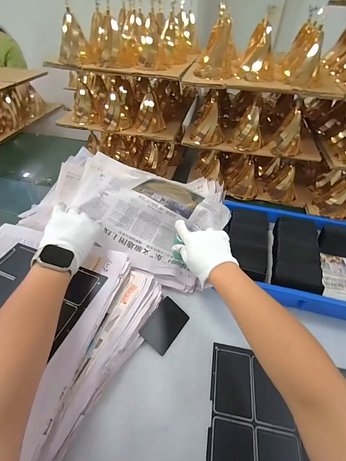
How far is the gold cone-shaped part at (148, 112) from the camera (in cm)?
64.1
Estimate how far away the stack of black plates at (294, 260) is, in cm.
51.5
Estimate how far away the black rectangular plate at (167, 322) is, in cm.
41.9
